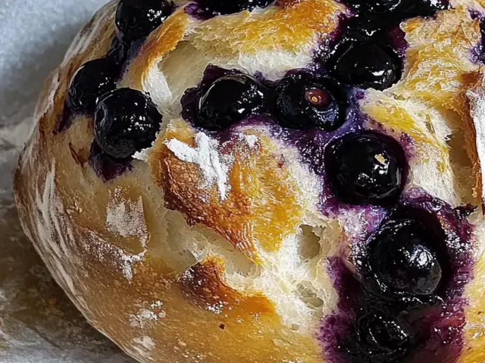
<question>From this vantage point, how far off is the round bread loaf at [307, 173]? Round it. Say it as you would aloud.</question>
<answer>thirty-one centimetres</answer>
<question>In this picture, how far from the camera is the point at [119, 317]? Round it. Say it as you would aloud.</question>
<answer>thirty-three centimetres</answer>
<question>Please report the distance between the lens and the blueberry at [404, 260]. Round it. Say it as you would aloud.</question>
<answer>thirty centimetres</answer>
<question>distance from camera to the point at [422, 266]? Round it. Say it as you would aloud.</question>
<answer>thirty-one centimetres</answer>
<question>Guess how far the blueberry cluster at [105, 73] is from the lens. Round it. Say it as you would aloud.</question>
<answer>thirty-four centimetres</answer>
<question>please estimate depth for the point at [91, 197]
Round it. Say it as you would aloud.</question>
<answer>thirty-three centimetres</answer>
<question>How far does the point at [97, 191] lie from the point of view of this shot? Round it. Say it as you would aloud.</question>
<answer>thirty-three centimetres</answer>
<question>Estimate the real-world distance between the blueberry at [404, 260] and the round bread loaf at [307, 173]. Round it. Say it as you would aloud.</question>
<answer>three centimetres</answer>
